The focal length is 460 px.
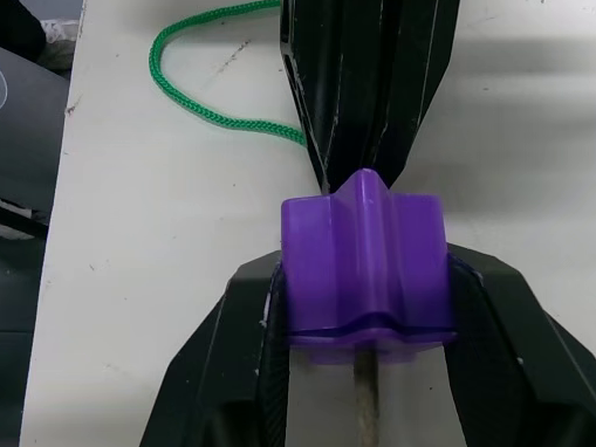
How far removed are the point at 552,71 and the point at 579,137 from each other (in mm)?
23

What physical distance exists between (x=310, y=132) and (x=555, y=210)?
0.07 metres

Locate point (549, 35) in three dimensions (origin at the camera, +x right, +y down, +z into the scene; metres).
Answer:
(0.079, -0.059, 0.141)

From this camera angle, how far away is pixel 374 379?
9.2 cm

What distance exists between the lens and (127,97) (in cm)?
13.0

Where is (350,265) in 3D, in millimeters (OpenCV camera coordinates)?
(9, 7, 79)

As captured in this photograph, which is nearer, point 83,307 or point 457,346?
point 457,346

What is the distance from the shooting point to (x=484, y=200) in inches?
4.63

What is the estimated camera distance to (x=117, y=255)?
0.11m

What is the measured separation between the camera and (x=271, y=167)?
0.12 meters

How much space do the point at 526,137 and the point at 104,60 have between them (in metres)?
0.12

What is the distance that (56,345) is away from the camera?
10.5 centimetres

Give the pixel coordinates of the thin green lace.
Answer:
[206, 114]

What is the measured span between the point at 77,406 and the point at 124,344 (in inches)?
0.61

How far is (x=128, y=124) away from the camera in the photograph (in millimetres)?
127

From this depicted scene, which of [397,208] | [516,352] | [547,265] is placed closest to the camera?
[516,352]

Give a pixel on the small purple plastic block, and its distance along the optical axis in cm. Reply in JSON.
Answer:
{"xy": [368, 260], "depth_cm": 7.7}

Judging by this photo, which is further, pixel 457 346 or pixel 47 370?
pixel 47 370

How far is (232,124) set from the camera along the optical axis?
0.13 metres
